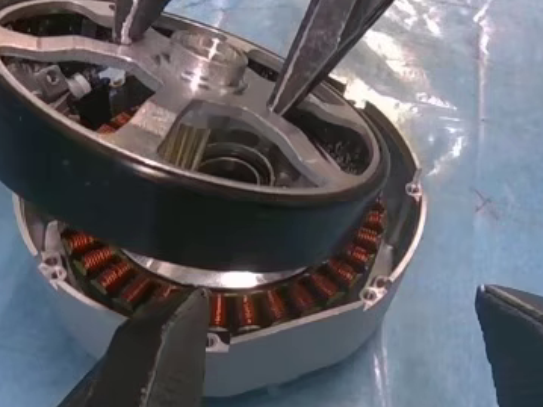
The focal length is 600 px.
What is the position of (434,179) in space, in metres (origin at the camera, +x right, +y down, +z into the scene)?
(0.051, -0.007, 0.186)

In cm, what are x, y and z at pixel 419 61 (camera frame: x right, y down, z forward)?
(5.6, -5.3, 22.7)

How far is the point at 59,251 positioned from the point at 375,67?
0.145m

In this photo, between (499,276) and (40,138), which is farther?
(499,276)

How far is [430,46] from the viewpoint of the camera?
23.5cm

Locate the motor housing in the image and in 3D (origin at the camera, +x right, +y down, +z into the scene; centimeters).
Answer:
[248, 316], at (-0.4, 2.3, 11.7)

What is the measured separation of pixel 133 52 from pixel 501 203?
121 millimetres

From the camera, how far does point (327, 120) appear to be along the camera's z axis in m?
0.125

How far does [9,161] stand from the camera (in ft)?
0.280

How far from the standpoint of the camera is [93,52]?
0.114 metres

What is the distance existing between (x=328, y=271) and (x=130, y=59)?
0.185 feet

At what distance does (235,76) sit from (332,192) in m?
0.040

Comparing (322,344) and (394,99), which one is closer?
(322,344)

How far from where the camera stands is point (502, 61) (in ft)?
0.764

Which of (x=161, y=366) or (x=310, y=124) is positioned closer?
(x=161, y=366)

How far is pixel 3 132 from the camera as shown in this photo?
0.278 feet

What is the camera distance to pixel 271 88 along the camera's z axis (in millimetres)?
127

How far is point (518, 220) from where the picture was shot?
17.7 centimetres
